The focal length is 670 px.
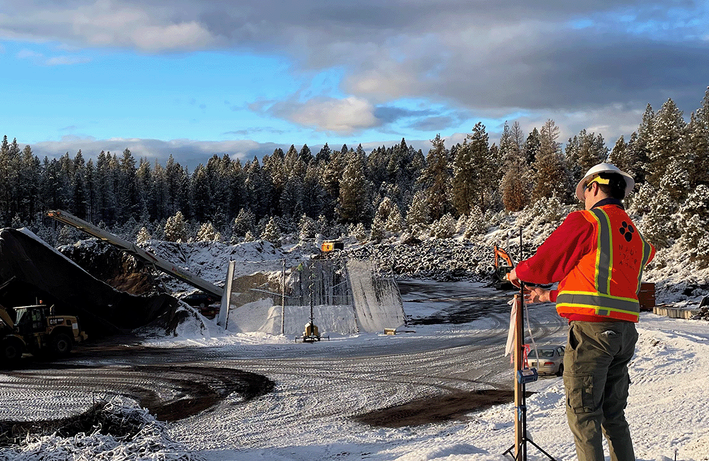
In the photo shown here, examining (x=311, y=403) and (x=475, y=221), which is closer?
(x=311, y=403)

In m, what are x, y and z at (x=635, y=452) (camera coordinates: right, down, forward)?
(3.38, 2.69, 7.99)

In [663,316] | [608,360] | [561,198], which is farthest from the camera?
[561,198]

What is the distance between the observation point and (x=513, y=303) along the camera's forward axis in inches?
171

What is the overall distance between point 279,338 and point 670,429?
15130mm

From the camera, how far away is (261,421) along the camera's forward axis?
11.5 m

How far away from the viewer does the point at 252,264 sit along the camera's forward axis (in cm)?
2467

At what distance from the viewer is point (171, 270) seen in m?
30.7

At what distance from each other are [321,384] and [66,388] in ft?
19.3

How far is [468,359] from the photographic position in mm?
17792

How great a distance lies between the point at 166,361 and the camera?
18622 millimetres

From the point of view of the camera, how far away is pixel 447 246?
65.3 metres

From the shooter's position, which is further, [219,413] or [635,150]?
[635,150]

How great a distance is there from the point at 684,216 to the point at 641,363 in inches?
1506

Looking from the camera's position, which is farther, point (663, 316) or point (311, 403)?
point (663, 316)

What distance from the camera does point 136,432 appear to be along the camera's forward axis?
849 centimetres

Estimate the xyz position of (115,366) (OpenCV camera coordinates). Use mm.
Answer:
(-6607, 3768, 17821)

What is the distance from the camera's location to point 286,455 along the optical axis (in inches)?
349

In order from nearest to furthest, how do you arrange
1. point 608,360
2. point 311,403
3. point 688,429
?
point 608,360
point 688,429
point 311,403

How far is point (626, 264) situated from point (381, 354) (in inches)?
616

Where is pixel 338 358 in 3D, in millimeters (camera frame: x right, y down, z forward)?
(-474, 3612, 18443)

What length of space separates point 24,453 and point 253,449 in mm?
3201

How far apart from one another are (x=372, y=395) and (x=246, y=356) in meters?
6.63
